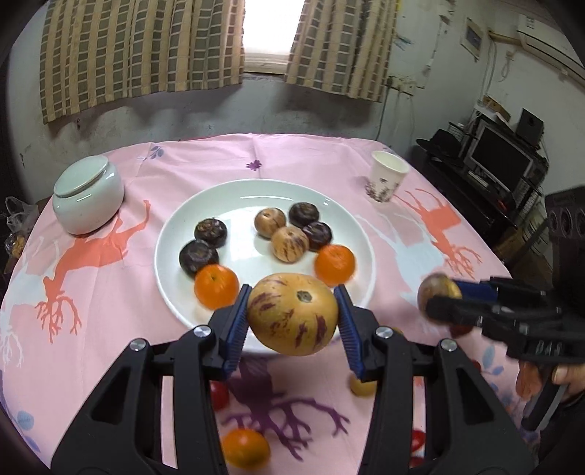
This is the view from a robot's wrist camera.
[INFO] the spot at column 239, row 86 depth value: 29.8 inches
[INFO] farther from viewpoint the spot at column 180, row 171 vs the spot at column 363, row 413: the spot at column 180, row 171
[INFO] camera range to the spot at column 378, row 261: 11.6 inches
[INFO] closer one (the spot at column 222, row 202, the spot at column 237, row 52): the spot at column 222, row 202
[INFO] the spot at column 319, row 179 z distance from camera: 16.2 inches
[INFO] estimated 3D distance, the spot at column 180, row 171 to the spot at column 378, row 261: 14.3 inches
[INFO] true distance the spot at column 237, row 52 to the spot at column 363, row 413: 39.3 inches
